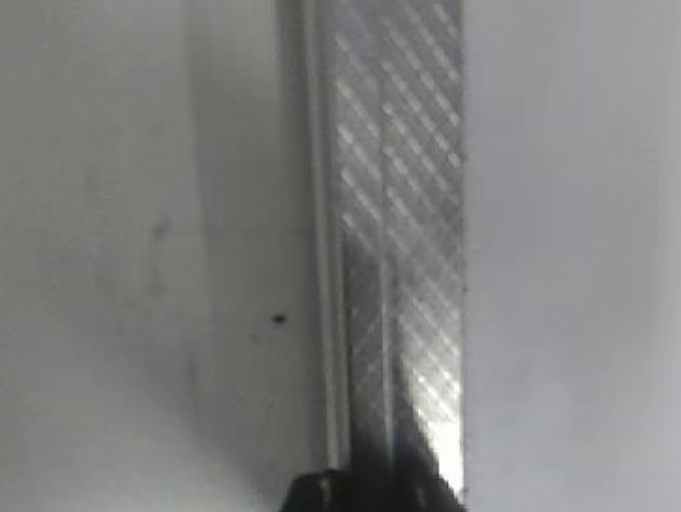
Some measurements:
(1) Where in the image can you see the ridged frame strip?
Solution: column 394, row 165
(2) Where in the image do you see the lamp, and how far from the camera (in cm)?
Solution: The camera can't see the lamp from here.
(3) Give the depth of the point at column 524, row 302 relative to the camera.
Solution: Its depth is about 11.6 cm.
